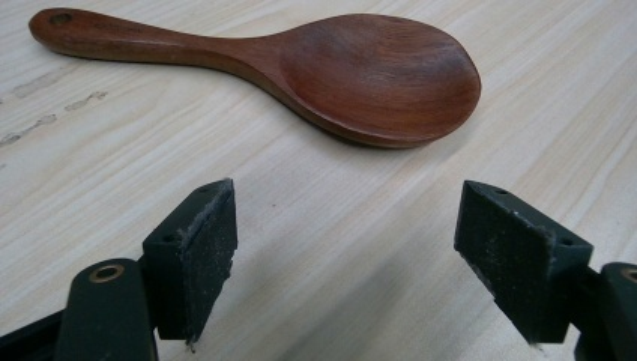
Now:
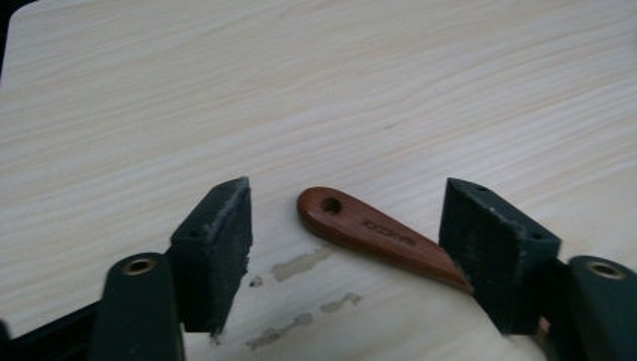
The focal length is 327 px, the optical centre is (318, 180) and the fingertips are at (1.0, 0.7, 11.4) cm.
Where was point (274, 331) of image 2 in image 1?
[15, 134]
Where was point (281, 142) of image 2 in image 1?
out of view
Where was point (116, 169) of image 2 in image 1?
out of view
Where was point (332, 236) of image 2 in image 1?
[80, 52]
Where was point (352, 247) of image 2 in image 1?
[100, 57]
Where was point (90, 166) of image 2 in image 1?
out of view
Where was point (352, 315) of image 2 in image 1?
[96, 107]
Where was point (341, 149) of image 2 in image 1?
out of view
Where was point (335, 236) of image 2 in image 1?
[83, 51]
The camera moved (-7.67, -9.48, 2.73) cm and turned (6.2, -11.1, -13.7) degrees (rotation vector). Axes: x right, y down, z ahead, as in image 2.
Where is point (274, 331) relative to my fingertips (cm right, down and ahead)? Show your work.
Match in image 1: (15, 134)
Lens distortion: small
Corrected for the turn = (15, 134) rotated by (-6.2, 11.1, 13.7) degrees = (131, 120)
Parallax in y = 120 − 331 = -211 px
Pixels from centre = 120 − 180 = -60 px
Depth = (focal length × move down − pixels from centre × move ahead) / parallax = (327 × (-9.48) − (-60) × 2.73) / (-211) = (-3099.96 − (-163.8)) / (-211) = -2936.16 / (-211) = 13.9 cm
Right of the camera = (x − centre x) × depth / focal length = (274 − 318) × 13.9 / 327 = -1.9 cm
Down from the camera = (y − centre y) × depth / focal length = (331 − 180) × 13.9 / 327 = 6.4 cm
Offset = (right, down, depth) − fingertips = (-1.9, 6.4, 13.9) − (1.0, 0.7, 11.4) = (-2.9, 5.7, 2.5) cm
Would the fingertips close on that exact spot? no
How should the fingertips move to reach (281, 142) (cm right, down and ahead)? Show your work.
Match in image 1: out of view, so can't triangulate
Depth by eye ≈ 19.4 cm
Right of the camera = (x − centre x) × depth / focal length = (281 − 318) × 19.4 / 327 = -2.2 cm
Down from the camera = (y − centre y) × depth / focal length = (142 − 180) × 19.4 / 327 = -2.3 cm
Offset = (right, down, depth) − fingertips = (-2.2, -2.3, 19.4) − (1.0, 0.7, 11.4) = (-3.2, -3.0, 8.0) cm
Would the fingertips close on that exact spot? no
